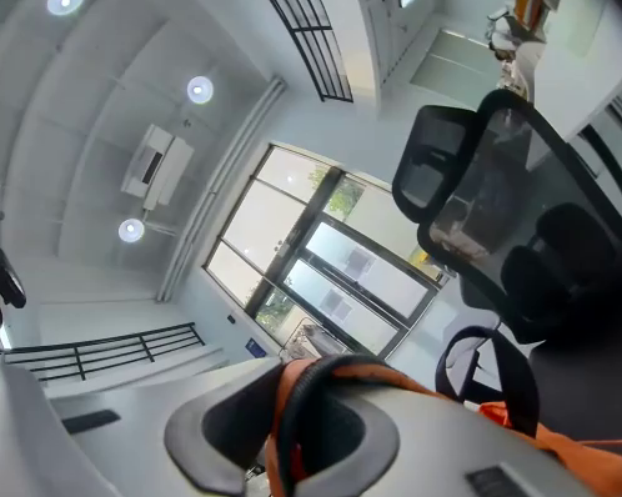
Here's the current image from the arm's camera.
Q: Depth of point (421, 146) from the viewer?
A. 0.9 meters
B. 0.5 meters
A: B.
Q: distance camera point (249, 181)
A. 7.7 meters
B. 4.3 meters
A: B.
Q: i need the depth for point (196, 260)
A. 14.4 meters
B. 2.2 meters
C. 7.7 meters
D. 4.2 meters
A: D.
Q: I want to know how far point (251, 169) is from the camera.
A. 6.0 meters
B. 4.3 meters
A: B.
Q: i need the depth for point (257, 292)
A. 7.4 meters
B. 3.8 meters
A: B.
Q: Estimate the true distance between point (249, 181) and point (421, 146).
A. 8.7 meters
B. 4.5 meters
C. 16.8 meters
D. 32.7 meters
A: B.
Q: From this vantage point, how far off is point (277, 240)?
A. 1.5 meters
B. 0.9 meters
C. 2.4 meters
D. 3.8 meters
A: D.
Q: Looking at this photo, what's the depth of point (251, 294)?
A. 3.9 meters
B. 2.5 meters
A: A.
